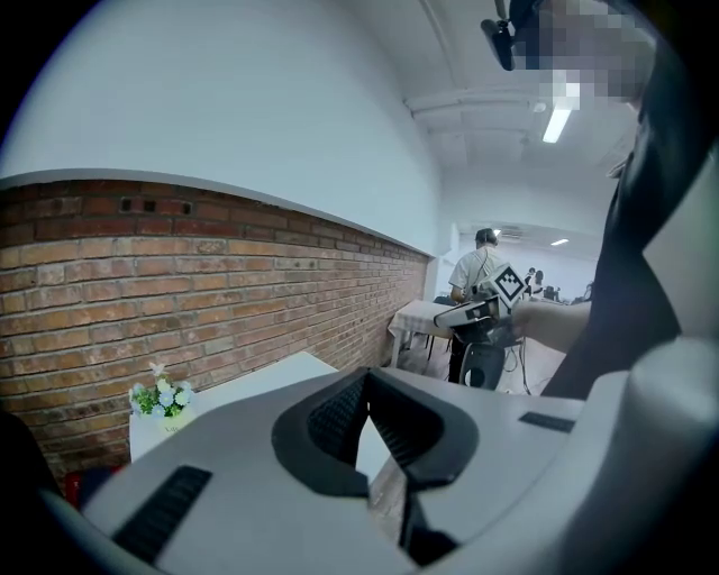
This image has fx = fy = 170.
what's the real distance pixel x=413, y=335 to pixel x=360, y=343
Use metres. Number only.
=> 1.749
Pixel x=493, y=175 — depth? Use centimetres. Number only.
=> 212.8
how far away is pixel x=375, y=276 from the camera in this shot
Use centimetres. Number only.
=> 138.7
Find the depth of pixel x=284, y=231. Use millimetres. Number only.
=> 669
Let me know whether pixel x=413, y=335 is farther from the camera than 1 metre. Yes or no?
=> yes
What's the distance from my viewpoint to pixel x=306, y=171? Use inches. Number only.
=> 21.3
